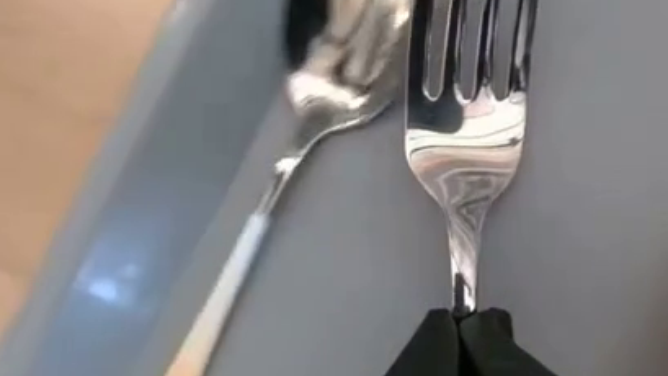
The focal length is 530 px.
**If you counted objects on each side of the photo's vertical midline, which side's count, left or right, would include the fork located at (x=472, y=95)?**
right

**If this image had been mistakenly mirrored left-to-right, on which side of the fork located at (x=472, y=95) would the spoon located at (x=317, y=61) appear, right or left?**
right

